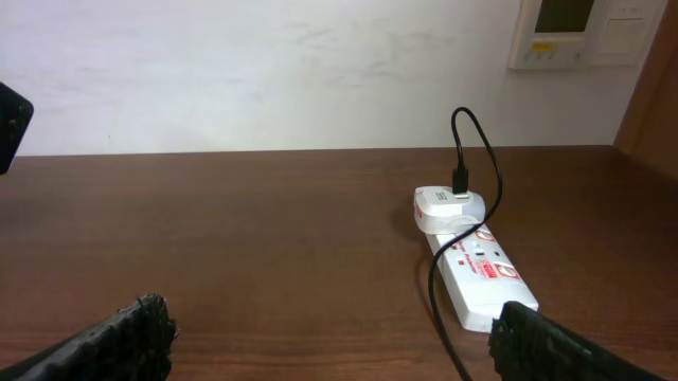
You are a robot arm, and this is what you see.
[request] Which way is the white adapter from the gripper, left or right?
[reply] Right!
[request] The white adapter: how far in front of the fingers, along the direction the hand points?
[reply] 24.2 cm in the pointing direction.
